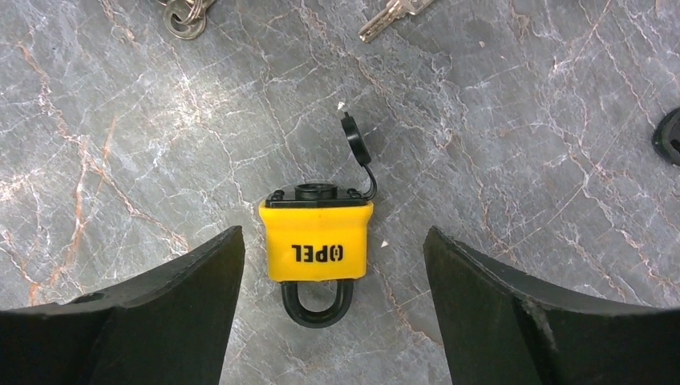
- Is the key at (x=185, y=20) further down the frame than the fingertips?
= no
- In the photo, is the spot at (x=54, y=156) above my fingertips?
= yes
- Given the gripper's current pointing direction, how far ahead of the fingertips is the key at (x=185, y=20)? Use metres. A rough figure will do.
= 0.09
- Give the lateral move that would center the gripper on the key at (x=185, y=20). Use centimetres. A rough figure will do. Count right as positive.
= -7
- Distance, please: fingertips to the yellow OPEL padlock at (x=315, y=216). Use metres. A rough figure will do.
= 0.01
